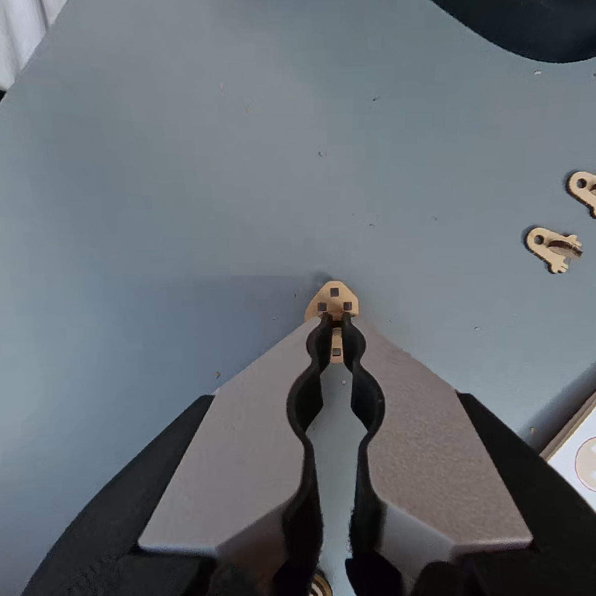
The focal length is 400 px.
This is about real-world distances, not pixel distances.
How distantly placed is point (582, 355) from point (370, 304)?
9.0cm

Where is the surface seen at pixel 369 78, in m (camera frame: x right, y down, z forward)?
(0.031, -0.087, 0.175)

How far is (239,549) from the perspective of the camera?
0.200 ft

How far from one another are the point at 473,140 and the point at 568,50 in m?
0.046

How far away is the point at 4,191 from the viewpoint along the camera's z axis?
193mm

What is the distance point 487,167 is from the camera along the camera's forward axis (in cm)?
16.5

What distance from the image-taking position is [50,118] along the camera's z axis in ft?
0.633

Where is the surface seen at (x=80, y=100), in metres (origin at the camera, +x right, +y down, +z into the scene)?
(-0.087, -0.078, 0.192)

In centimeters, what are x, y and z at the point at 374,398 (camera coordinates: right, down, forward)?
(1.9, 2.5, 9.3)

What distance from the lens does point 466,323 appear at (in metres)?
0.160

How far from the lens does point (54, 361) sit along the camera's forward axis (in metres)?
0.184

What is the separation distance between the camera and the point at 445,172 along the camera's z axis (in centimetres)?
16.8

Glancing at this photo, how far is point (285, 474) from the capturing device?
0.238ft

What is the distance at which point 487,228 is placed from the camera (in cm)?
16.3
